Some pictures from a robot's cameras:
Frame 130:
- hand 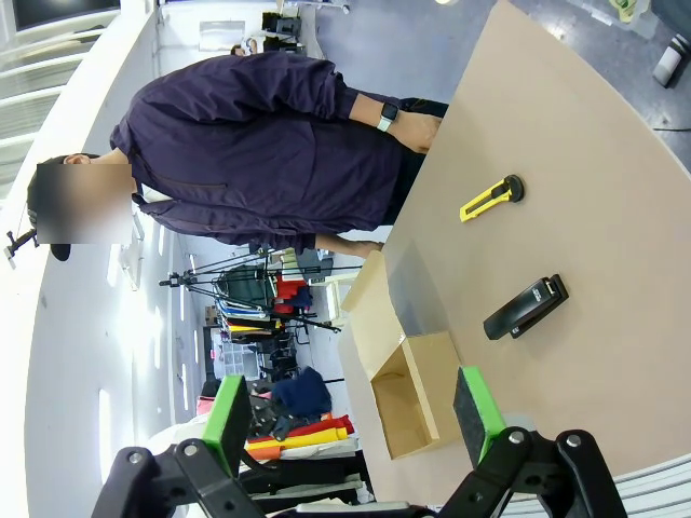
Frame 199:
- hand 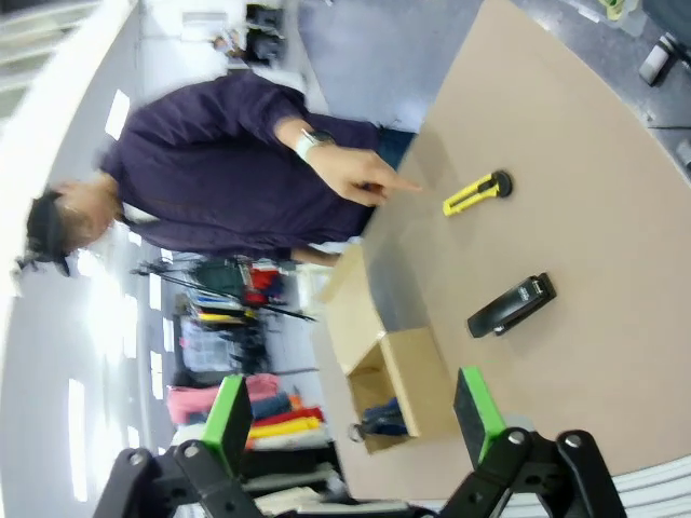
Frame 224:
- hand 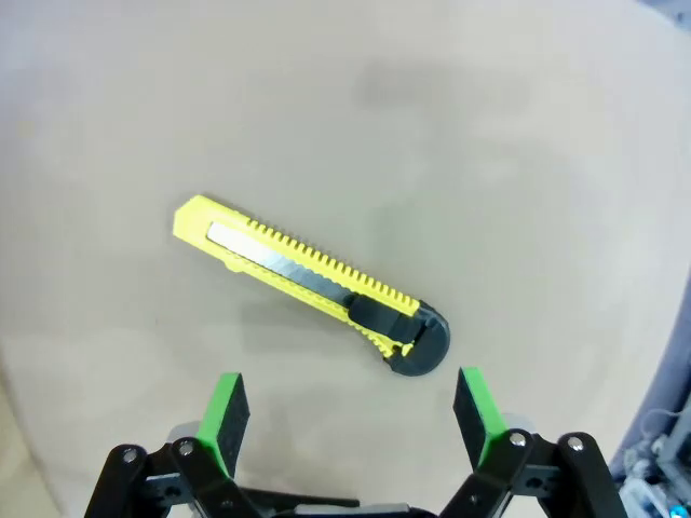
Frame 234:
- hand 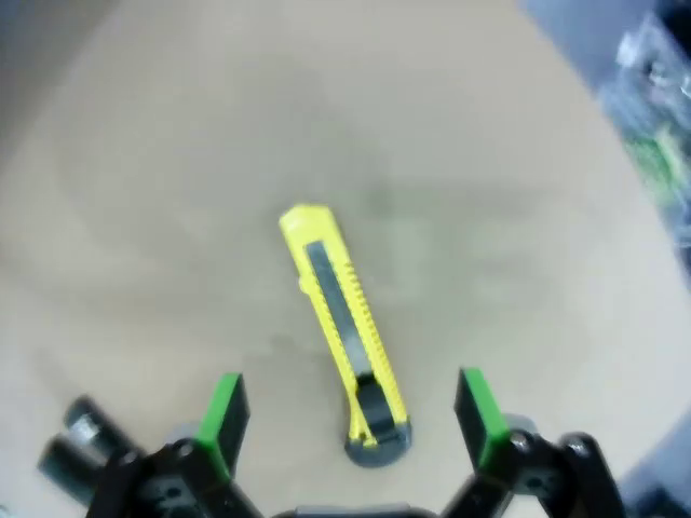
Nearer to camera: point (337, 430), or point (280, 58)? point (280, 58)
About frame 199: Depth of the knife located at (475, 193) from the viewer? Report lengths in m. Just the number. 0.522
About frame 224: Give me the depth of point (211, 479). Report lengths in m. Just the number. 0.085
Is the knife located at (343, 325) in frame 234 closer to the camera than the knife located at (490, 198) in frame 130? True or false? True.
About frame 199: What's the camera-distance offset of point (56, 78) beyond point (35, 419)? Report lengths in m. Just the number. 0.494
